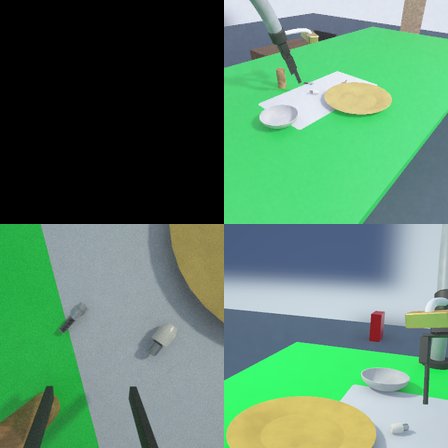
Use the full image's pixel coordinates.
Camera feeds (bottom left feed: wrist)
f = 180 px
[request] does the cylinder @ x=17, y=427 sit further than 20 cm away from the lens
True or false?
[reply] False.
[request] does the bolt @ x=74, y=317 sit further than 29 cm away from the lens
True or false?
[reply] False.
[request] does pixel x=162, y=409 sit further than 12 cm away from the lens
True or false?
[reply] True.
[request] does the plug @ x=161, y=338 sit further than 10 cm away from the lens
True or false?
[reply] True.
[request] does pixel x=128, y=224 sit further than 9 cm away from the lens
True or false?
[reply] True.
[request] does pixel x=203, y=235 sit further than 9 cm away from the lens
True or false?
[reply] True.
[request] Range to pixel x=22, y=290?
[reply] Around 20 cm.
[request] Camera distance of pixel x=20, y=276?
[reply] Around 20 cm.
